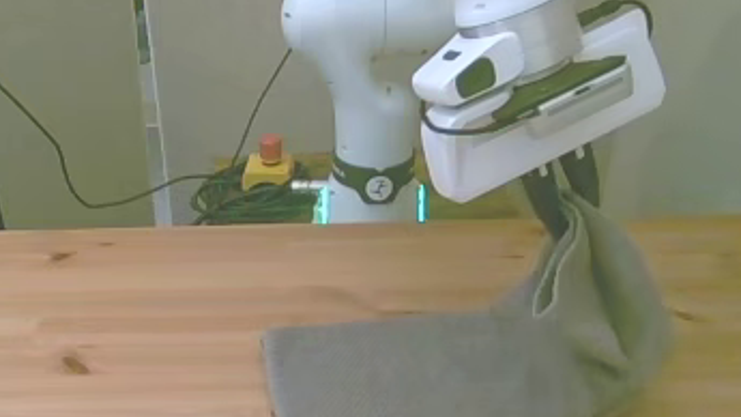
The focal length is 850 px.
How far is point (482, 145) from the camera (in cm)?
66.0
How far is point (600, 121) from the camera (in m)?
0.674
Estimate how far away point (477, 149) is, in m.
0.660
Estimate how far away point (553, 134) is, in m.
0.669
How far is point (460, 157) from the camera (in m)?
0.659
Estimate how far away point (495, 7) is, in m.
0.612
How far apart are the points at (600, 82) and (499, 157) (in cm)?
9.9
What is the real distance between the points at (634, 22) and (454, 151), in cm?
18.0
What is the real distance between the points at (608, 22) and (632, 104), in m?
0.067
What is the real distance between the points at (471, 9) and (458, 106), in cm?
7.1
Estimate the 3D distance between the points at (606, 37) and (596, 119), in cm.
6.2
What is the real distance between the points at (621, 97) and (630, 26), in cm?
5.4
